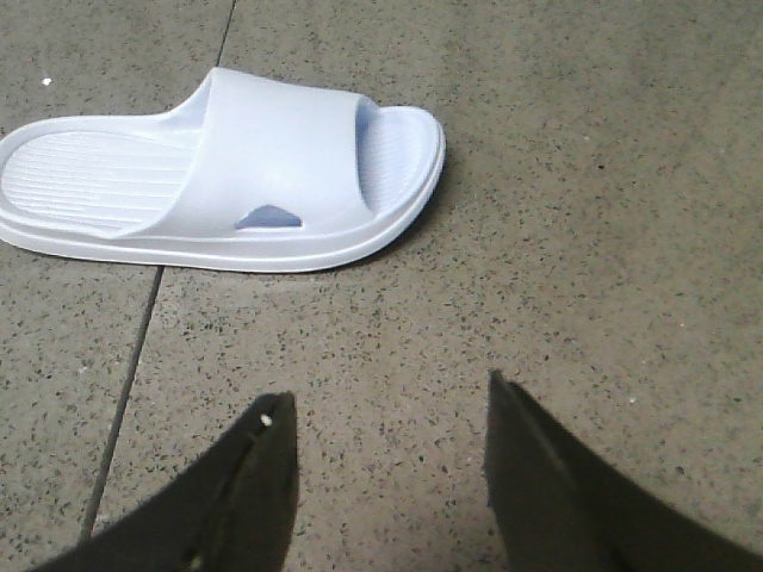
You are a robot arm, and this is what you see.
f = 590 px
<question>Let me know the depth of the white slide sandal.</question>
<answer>approximately 275 mm</answer>
